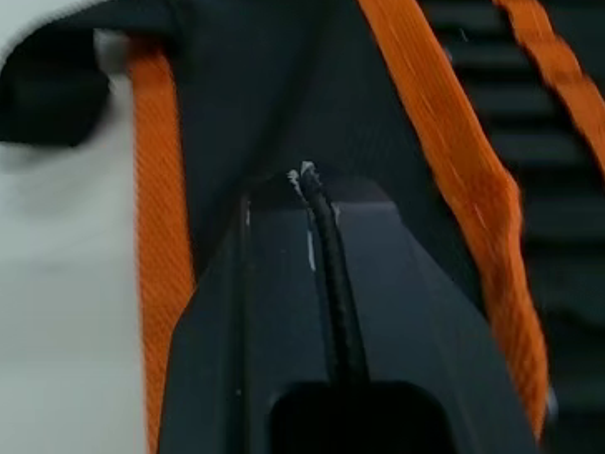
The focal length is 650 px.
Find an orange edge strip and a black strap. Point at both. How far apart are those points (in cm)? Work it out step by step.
Orange edge strip: pixel (163, 251), depth ≈ 11.7 cm
Black strap: pixel (49, 97), depth ≈ 12.6 cm
Difference in the image plane ≈ 3.7 cm
Depth difference = 12.6 − 11.7 = 0.9 cm
Distance = √(difference in the image plane² + depth difference²) = √(3.7² + 0.9²) = 3.8 cm
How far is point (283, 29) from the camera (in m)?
0.150
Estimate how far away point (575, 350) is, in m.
0.108
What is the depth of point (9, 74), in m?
0.125
